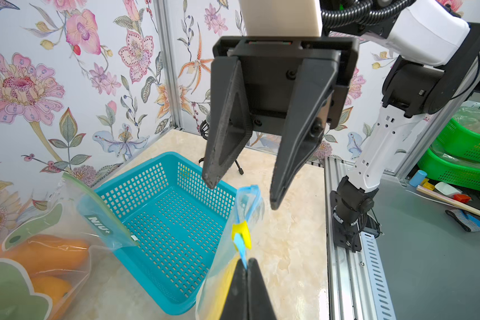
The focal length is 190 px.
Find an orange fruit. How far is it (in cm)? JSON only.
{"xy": [52, 286], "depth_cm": 30.6}
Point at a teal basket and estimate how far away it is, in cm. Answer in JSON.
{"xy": [171, 211], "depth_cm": 53.5}
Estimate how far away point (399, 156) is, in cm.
74.1
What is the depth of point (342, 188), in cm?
51.6
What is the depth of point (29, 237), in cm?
34.1
